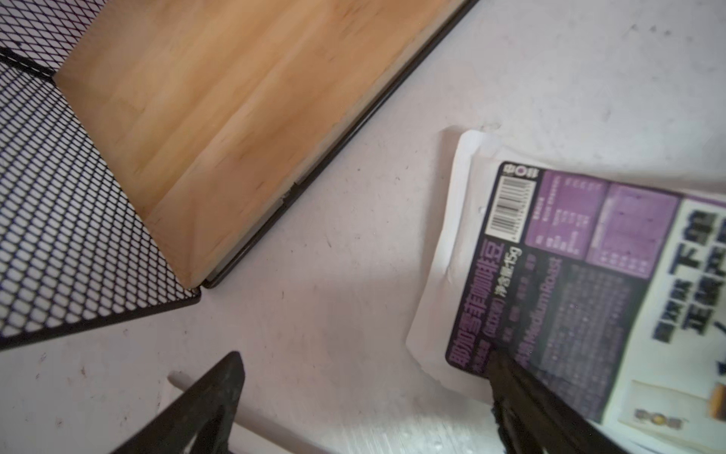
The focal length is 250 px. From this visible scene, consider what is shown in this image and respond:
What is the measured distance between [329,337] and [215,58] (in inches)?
5.50

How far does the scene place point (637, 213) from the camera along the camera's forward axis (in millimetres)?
89

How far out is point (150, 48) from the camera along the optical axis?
0.135 metres

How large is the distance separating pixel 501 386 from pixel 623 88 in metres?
0.114

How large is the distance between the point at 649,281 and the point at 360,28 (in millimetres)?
144

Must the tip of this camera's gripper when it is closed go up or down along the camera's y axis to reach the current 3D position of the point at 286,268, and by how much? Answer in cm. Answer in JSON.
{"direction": "up", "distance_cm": 3.0}

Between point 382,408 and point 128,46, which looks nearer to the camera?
point 382,408

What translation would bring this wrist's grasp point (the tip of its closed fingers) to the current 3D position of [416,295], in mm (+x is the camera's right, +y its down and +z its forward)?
(24, -20, 20)

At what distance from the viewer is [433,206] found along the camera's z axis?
4.48 inches

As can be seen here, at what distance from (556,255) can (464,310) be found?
0.039 metres

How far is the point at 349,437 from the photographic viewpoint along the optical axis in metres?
0.118

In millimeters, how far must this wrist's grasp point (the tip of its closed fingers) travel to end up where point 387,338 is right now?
24

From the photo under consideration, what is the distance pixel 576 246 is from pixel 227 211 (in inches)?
5.78

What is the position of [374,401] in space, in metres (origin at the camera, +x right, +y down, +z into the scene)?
(0.005, 0.076, 0.117)

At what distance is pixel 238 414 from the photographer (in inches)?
5.14

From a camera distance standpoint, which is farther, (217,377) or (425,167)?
(425,167)

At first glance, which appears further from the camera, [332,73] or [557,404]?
[332,73]

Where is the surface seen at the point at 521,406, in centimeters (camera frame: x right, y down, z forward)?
(4.8, 5.2, 7.7)

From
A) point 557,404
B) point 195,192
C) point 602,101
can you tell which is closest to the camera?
point 557,404

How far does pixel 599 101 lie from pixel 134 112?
21.9 centimetres

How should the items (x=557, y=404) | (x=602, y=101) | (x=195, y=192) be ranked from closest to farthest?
(x=557, y=404), (x=602, y=101), (x=195, y=192)

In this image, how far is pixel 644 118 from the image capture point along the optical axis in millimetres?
95

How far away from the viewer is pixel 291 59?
0.117m

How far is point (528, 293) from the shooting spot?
9.9 cm

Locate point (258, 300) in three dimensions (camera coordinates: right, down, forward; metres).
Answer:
(-0.054, 0.037, 0.131)

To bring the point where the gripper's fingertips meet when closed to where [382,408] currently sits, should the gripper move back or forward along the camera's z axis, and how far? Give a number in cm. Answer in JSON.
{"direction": "forward", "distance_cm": 2.1}

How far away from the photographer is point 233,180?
120 millimetres
